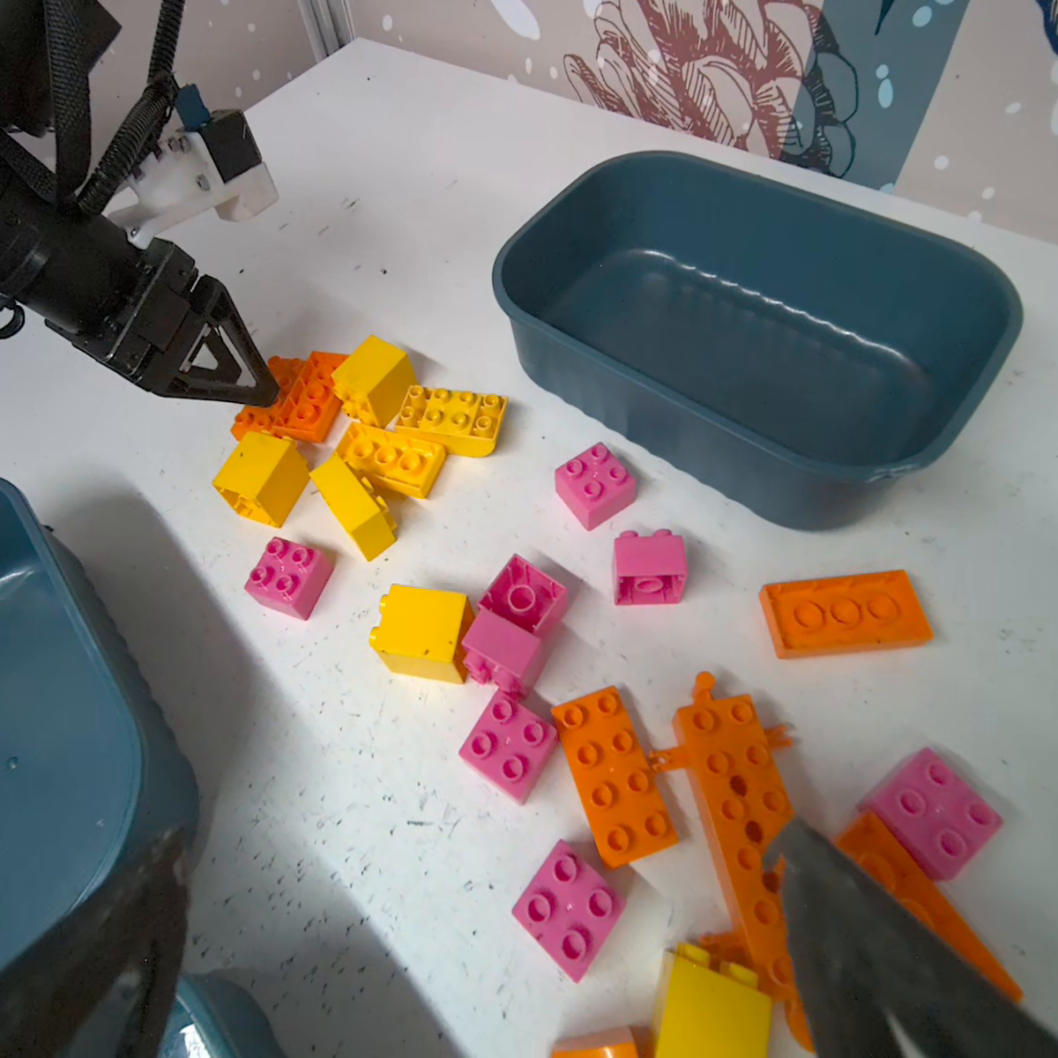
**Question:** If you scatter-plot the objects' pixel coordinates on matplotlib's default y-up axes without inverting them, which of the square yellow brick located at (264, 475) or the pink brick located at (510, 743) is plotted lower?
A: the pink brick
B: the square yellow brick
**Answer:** B

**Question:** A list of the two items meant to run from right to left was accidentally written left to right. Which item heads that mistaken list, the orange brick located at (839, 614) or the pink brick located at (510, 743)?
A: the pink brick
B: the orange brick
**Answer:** A

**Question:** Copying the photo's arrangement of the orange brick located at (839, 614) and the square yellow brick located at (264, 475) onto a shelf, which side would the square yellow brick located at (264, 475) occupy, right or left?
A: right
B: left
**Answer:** B

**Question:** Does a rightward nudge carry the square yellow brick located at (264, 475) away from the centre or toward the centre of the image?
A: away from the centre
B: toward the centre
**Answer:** B

